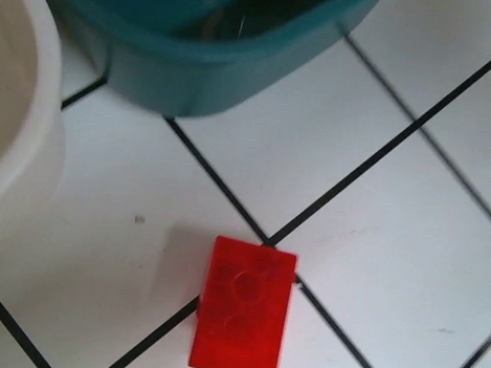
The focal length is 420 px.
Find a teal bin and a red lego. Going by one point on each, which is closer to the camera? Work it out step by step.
Teal bin: at (185, 55), depth ~ 11.5 cm
Red lego: at (242, 312), depth ~ 14.9 cm
Compare the depths: 11.5 < 14.9
Closer: teal bin
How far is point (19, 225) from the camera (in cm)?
15.9
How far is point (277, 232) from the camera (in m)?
0.181
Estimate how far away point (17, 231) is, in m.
0.161
